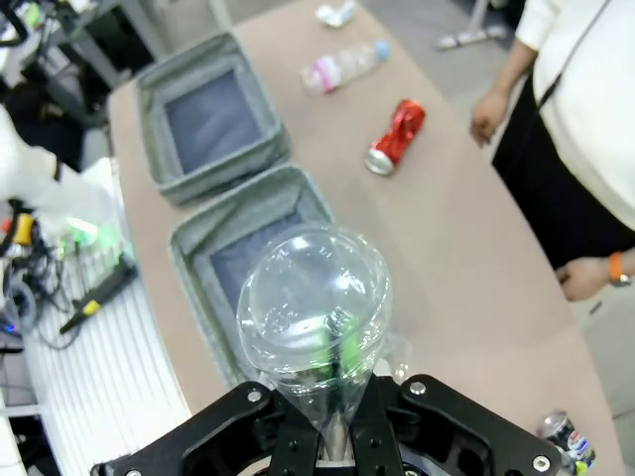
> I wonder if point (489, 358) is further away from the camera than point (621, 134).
yep
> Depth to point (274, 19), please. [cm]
70.7 cm
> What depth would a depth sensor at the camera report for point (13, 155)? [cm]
43.0 cm
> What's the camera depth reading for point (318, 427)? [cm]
8.7 cm
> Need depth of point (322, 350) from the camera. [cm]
9.9 cm
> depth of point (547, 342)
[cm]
47.2 cm
